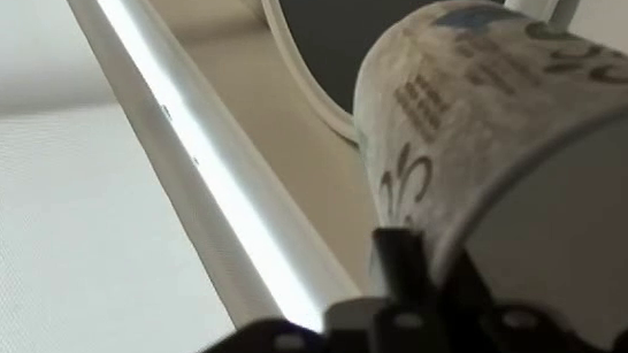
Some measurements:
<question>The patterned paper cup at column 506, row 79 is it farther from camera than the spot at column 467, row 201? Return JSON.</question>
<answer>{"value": true}</answer>
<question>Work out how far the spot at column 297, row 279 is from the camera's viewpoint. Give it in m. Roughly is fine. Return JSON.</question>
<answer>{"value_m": 0.63}</answer>
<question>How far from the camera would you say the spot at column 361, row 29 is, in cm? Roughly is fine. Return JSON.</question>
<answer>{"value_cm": 67}</answer>
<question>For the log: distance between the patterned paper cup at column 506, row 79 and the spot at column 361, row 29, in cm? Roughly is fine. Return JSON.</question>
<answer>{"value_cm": 51}</answer>
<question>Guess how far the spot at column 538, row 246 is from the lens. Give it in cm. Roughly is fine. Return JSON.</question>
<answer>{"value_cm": 16}</answer>
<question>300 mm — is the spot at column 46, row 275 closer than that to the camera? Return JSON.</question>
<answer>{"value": false}</answer>
